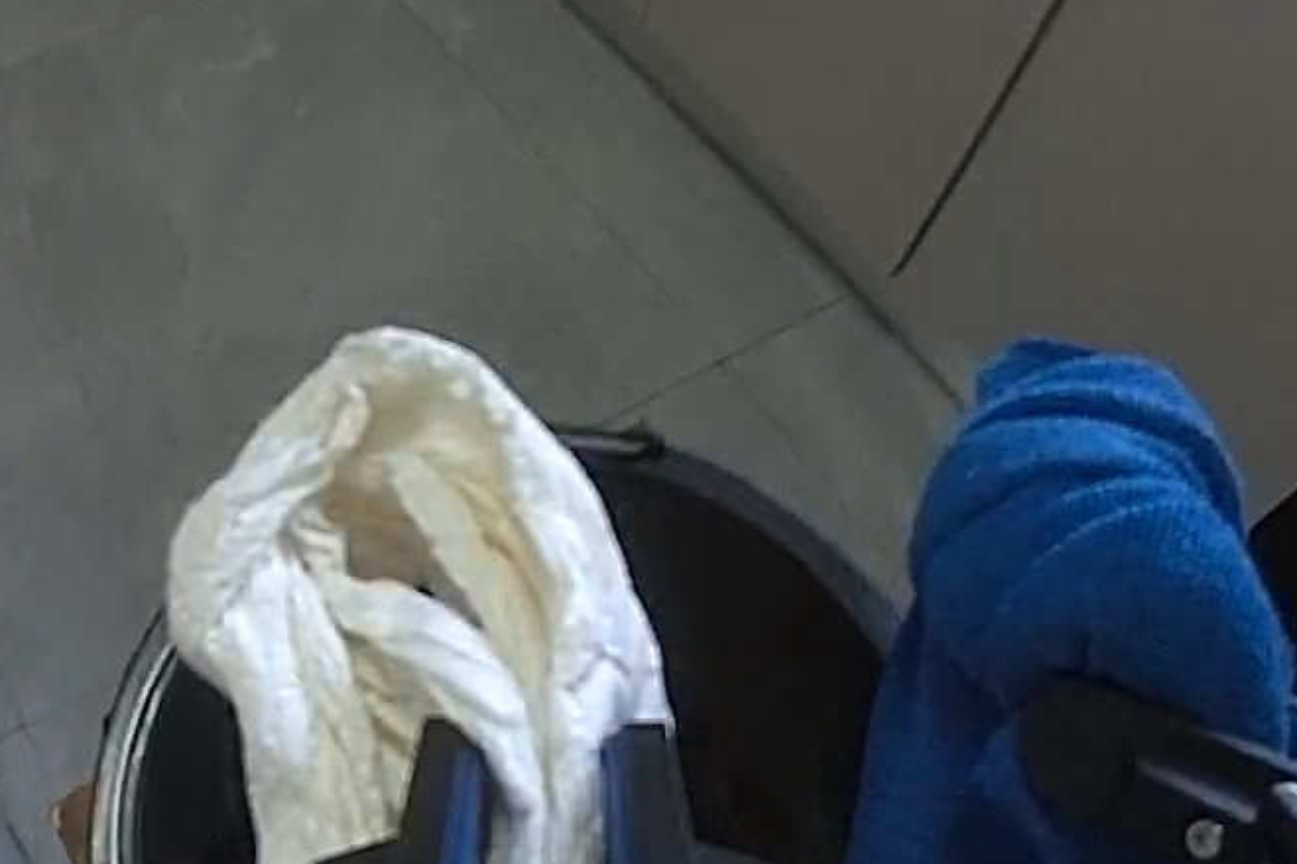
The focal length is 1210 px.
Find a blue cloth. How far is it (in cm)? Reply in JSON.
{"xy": [1085, 611], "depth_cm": 14.2}
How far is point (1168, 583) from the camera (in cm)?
13.7
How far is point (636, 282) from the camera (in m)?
1.303
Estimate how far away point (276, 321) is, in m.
1.197
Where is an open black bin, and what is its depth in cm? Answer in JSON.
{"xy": [770, 571], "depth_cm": 36.2}
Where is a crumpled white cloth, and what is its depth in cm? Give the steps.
Pixel: (416, 571)
Opposite edges: (247, 796), (660, 666)
Size in the image = √((660 − 247)² + (796 − 666)²) = 433 px
True size ≈ 4.9 cm
Distance from the camera = focal length × true size ÷ size in the image = 1210 × 4.9 ÷ 433 = 13.7 cm
